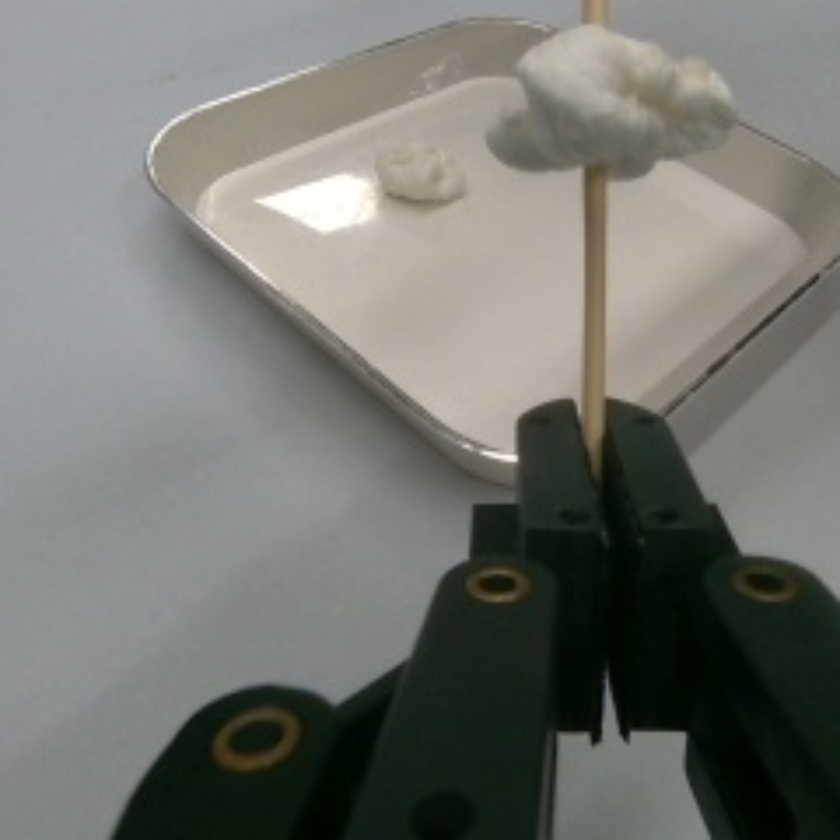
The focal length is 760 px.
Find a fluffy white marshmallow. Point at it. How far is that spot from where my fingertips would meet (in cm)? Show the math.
Where the fingertips would meet: pixel (569, 470), depth ≈ 11.4 cm
Fluffy white marshmallow: pixel (631, 110), depth ≈ 9.5 cm
Ahead = object depth − fingertip depth = 9.5 − 11.4 = -1.9 cm
Right of the fingertips ≈ 0.6 cm
Down from the fingertips ≈ -4.6 cm
Total distance = √(ahead² + right² + down²) = √((-1.9)² + 0.6² + (-4.6)²) = 5.0 cm
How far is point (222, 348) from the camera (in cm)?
17.6
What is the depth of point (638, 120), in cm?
9.5
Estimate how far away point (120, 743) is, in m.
0.120
